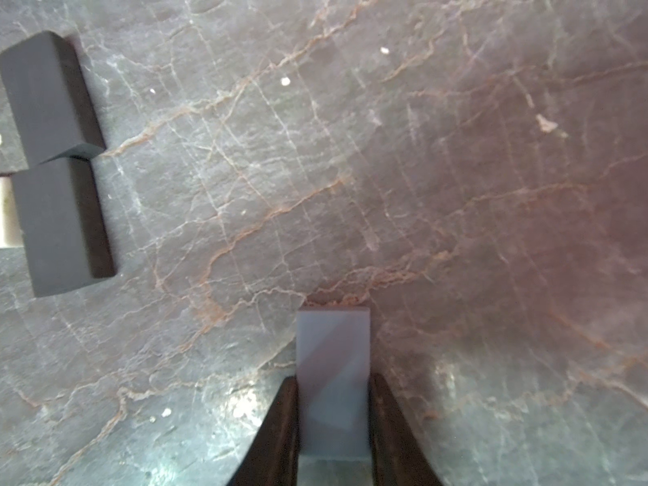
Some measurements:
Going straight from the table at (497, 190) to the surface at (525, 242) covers 2.0 centimeters.
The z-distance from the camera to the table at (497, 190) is 9.4 centimeters.
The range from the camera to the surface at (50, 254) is 10.4 centimeters.
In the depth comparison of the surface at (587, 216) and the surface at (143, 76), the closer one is the surface at (587, 216).
